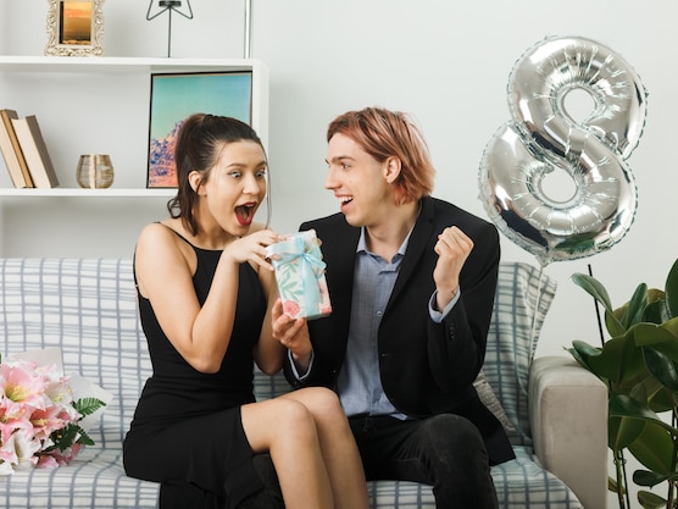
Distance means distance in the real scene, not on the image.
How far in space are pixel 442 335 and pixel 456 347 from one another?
38 millimetres

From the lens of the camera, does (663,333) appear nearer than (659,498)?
Yes

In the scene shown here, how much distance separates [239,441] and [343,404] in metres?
0.33

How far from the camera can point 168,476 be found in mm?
2087

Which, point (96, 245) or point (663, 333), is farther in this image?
point (96, 245)

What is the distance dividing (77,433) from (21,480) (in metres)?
0.17

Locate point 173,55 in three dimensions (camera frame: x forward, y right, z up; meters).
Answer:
(3.23, -0.50, 0.60)

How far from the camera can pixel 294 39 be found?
3.22 meters

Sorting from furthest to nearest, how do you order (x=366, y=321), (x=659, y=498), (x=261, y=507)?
(x=659, y=498)
(x=366, y=321)
(x=261, y=507)

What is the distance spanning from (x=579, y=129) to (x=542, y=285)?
15.8 inches

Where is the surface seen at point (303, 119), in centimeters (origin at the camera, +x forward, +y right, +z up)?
(322, -11, 41)

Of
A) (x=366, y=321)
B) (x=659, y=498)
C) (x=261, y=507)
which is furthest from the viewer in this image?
(x=659, y=498)

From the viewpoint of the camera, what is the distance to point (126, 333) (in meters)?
2.55

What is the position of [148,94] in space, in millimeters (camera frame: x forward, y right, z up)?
(3249, -577, 483)

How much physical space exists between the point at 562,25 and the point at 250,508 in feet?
6.08

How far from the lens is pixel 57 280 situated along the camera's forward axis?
2.57m

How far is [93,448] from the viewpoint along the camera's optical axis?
2497 millimetres

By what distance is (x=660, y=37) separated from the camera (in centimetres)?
316

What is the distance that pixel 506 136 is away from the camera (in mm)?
2579

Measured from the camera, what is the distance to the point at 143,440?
2.16 m

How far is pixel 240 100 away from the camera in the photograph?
3.02 m

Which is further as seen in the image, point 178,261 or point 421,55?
point 421,55

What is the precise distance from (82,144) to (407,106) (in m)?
0.99
